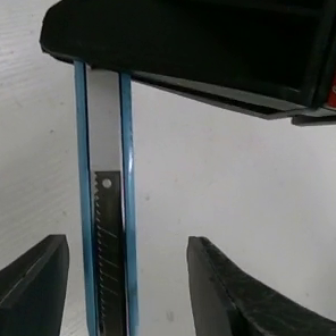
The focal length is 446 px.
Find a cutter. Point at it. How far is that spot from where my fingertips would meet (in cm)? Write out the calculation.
Where the fingertips would meet: pixel (126, 244), depth ≈ 14.9 cm
Cutter: pixel (107, 258), depth ≈ 14.9 cm
Forward = object depth - fingertip depth = 14.9 - 14.9 = 0.0 cm
Right of the fingertips ≈ -0.6 cm
Down from the fingertips ≈ 0.5 cm
Distance = sqrt(forward^2 + right^2 + down^2) = sqrt(0.0^2 + (-0.6)^2 + 0.5^2) = 0.8 cm
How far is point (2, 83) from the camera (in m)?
0.257
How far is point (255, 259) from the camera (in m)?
0.381
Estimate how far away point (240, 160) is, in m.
0.390
